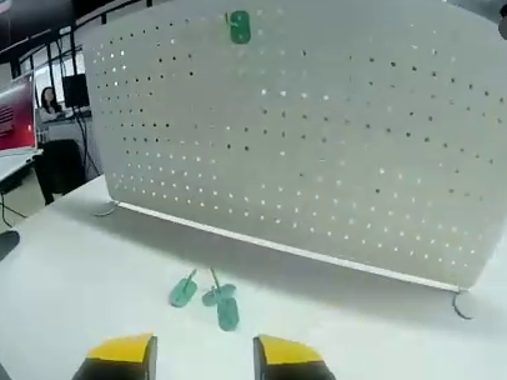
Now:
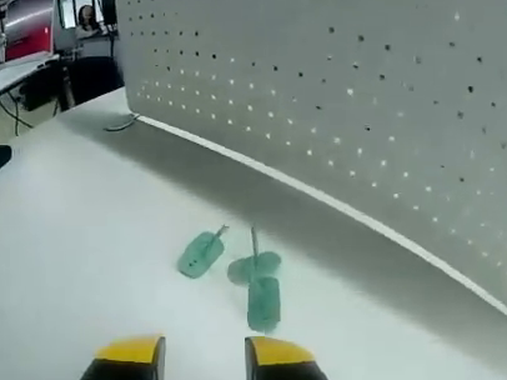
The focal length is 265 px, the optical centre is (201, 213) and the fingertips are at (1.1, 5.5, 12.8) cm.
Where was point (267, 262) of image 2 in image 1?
[227, 289]
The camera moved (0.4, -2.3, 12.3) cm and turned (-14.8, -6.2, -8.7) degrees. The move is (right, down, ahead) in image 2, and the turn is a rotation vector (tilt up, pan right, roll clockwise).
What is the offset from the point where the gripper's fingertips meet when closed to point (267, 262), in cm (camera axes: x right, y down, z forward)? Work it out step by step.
In image 1: (227, 289)
Lens distortion: too large to triangulate
Depth ≈ 21.5 cm
Right of the camera ≈ 5.6 cm
Down from the camera ≈ 4.1 cm
Offset = (right, down, depth) − fingertips = (5.6, 4.1, 21.5) − (1.1, 5.5, 12.8) = (4.5, -1.4, 8.7) cm
Would closing now pinch that exact spot? no
